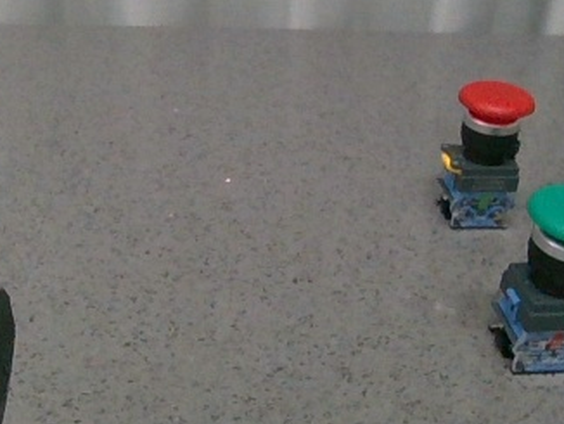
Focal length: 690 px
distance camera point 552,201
28.9 cm from the camera.

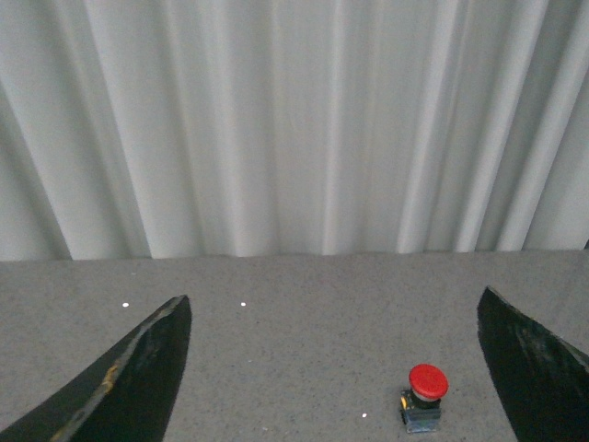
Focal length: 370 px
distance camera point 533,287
60.5 cm from the camera.

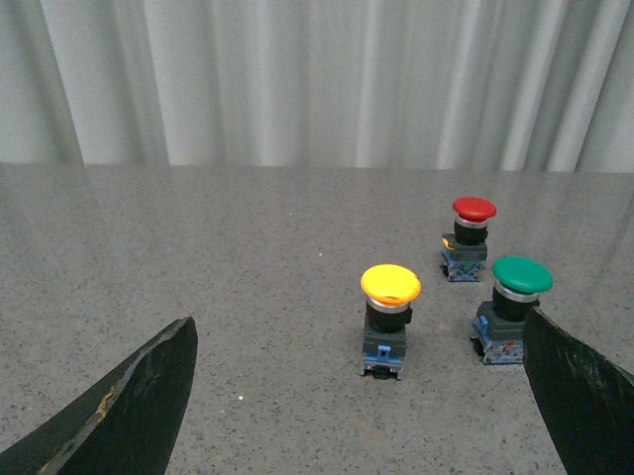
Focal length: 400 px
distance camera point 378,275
26.7 cm from the camera.

